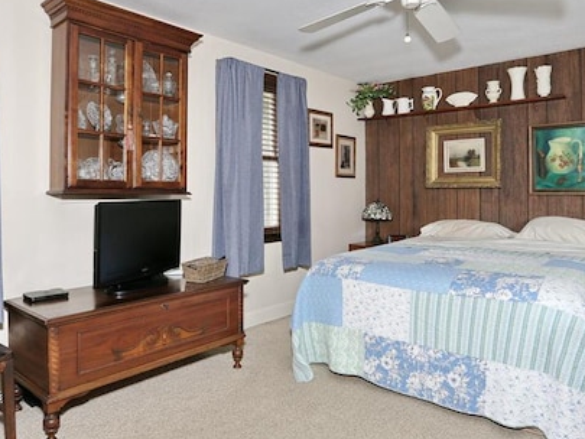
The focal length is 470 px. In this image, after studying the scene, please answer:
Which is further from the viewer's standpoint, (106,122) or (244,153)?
(244,153)

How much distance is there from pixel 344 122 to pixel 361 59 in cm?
100

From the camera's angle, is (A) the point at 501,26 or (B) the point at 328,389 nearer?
(B) the point at 328,389

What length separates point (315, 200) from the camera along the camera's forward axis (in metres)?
5.20

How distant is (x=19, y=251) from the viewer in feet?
9.56

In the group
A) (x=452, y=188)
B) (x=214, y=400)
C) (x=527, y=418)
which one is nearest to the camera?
(x=527, y=418)

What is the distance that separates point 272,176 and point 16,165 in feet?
7.84

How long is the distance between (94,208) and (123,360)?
3.56ft

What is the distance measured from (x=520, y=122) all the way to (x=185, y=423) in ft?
13.7

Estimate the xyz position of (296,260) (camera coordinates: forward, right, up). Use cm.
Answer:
(484, 4, -41)

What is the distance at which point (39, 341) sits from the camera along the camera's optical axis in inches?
99.0

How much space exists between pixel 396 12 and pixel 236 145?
168cm

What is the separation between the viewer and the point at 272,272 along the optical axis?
4719mm

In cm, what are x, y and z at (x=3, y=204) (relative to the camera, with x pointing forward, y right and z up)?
(282, -174, 9)

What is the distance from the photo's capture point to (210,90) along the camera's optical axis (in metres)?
4.03

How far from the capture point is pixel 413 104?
5.48m

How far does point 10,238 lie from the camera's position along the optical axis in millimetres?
2871

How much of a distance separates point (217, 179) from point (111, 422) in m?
2.07

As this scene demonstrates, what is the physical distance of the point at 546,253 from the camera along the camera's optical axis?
3.53 meters

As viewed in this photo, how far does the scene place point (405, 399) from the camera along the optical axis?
115 inches

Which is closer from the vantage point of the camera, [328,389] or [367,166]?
[328,389]

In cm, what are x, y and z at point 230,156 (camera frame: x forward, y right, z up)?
(407, -54, 55)

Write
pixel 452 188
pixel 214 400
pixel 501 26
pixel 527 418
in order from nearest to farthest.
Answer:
pixel 527 418 → pixel 214 400 → pixel 501 26 → pixel 452 188
